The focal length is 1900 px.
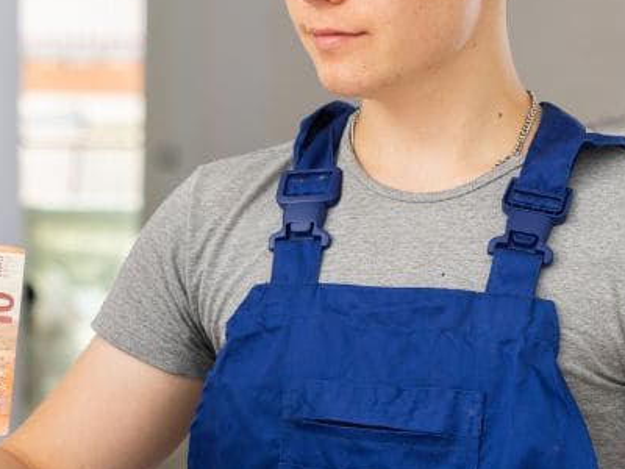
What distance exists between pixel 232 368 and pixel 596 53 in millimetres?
7063

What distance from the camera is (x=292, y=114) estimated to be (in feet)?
29.1

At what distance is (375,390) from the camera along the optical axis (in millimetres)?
1554

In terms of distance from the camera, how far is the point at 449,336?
5.09ft

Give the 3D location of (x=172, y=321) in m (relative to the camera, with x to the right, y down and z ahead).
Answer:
(-0.13, 0.08, 1.72)

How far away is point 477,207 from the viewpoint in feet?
5.31

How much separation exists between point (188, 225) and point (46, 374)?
7964mm

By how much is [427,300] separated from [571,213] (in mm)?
143

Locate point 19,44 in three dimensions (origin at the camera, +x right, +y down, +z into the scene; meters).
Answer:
(-0.67, -0.44, 4.39)

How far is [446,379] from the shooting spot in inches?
60.5

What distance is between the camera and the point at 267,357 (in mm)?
1606

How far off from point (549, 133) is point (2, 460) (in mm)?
542

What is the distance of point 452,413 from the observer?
153 cm

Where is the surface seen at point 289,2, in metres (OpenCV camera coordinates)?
(-0.02, -0.20, 1.61)

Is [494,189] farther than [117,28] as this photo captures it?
No

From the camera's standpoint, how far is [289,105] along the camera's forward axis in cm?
885

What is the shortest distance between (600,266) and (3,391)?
1.61ft

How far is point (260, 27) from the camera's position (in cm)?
878

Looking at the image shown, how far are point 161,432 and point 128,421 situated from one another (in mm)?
42

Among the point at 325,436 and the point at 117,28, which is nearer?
the point at 325,436
